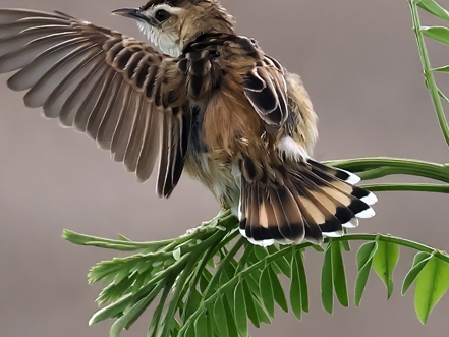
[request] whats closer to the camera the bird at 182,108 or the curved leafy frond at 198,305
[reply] The curved leafy frond, it seems.
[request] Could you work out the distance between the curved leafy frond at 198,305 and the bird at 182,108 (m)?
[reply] Straight line: 0.059 metres.
